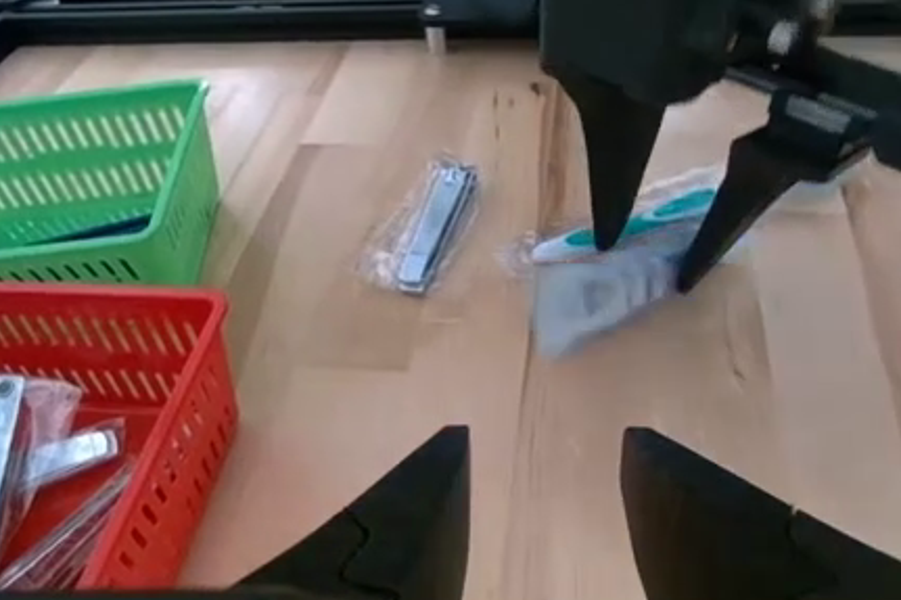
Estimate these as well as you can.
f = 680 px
So that the arms' paths don't cross, which object should the right-hand arm in the image handle, the wrapped nail clipper seen at (427, 222) or the bagged toothpaste tube seen at (598, 295)? -> the bagged toothpaste tube
Which way, leftward or rightward in the camera's view, must the wrapped nail clipper seen at (427, 222) be slid to knock into the bagged toothpaste tube seen at (598, 295)? -> rightward
